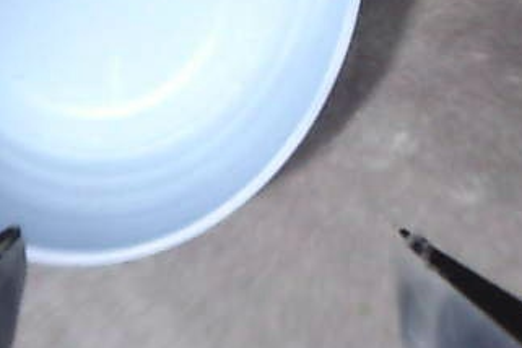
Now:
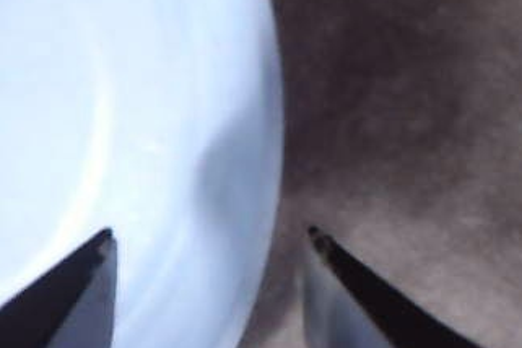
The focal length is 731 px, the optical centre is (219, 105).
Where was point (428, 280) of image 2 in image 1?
[445, 95]
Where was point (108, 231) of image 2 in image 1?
on the gripper
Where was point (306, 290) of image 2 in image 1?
on the gripper
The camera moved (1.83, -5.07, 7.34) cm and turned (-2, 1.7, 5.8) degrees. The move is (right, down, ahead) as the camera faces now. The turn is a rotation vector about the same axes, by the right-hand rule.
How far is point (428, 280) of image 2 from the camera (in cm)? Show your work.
Match in image 1: (445, 95)
Lens distortion: small
With the camera's turn undone = (445, 95) rotated by (2, -1.7, -5.8) degrees = (418, 48)
Shift in y = 48 − 280 = -232 px
Pixels from centre = 48 − 105 = -57 px
Depth = (focal length × move down − pixels from centre × move ahead) / shift = (731 × (-5.07) − (-57) × 7.34) / (-232) = (-3706.17 − (-418.38)) / (-232) = -3287.79 / (-232) = 14.2 cm
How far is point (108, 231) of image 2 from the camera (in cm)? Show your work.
Match in image 1: it moves with the camera, so can't triangulate
Estimated depth ≈ 12.8 cm
